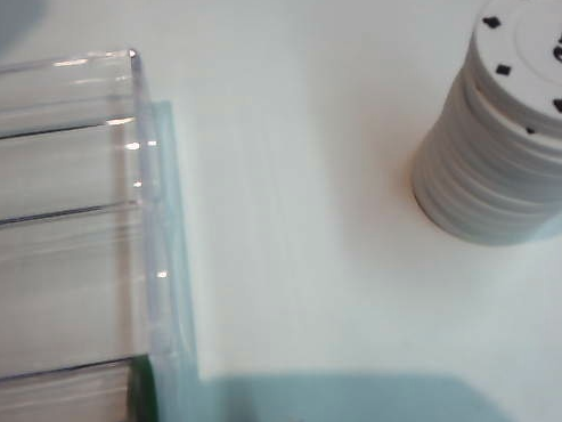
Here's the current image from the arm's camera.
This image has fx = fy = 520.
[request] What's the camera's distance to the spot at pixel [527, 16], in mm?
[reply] Approx. 107 millimeters.
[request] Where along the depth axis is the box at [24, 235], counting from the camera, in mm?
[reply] Approx. 144 millimeters.
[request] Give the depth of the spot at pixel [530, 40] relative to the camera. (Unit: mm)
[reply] Approx. 104 millimeters.
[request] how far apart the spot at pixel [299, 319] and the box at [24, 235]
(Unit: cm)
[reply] Approx. 8.1 centimeters.
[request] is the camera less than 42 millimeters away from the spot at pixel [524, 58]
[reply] No.
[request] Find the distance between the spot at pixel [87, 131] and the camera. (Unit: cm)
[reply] Approx. 16.0 centimeters.
